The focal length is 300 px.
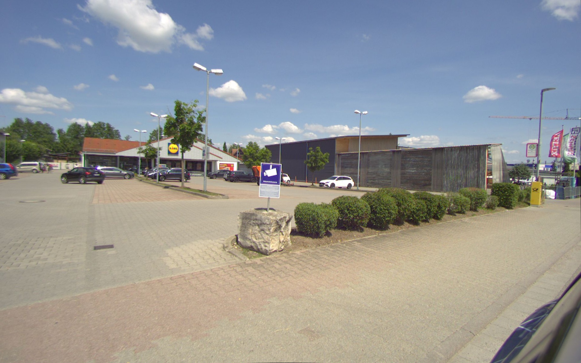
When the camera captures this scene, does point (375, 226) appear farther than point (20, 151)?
No

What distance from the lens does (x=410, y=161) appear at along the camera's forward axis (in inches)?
1453

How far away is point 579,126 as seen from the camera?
3610 cm

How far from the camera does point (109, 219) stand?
7996 millimetres

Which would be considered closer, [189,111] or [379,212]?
[379,212]

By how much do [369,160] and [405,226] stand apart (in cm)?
3570

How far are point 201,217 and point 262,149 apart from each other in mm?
38972

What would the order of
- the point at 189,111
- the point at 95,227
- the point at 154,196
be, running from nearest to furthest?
the point at 95,227 < the point at 154,196 < the point at 189,111

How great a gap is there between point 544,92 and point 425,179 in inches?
752

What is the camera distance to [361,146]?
168ft

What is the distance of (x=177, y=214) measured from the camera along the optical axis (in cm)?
890

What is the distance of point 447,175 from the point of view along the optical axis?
33151 mm

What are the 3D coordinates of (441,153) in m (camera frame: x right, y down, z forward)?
(17.38, -2.65, 33.60)

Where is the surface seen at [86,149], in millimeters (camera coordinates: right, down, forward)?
(-33550, -4626, 50498)

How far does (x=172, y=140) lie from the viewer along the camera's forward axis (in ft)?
64.8

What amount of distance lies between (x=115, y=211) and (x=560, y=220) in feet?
50.5

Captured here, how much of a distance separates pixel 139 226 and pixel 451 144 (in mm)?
33688

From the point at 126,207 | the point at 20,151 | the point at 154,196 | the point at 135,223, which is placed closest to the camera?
the point at 135,223

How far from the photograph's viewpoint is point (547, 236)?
777 centimetres

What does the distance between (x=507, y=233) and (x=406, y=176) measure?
3235 centimetres

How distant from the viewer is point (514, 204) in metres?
14.3

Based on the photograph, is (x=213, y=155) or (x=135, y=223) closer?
(x=135, y=223)

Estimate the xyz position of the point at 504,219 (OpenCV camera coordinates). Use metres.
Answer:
(7.68, 1.40, 10.58)
